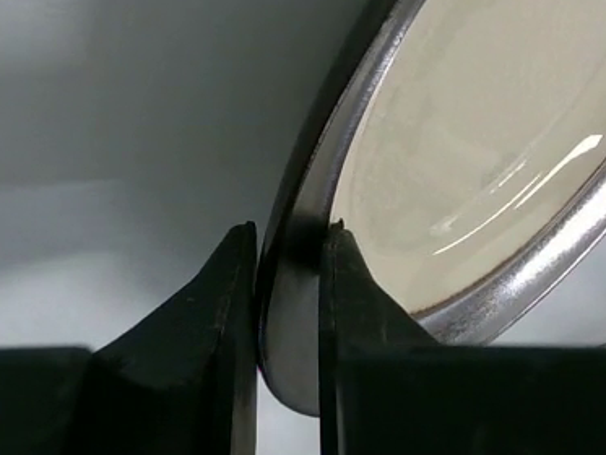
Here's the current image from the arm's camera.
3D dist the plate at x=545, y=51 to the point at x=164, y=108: 11 cm.
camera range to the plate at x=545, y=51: 17 cm.
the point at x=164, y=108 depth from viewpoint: 13 cm.
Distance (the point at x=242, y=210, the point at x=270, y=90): 4 cm.
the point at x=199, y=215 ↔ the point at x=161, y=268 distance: 2 cm.
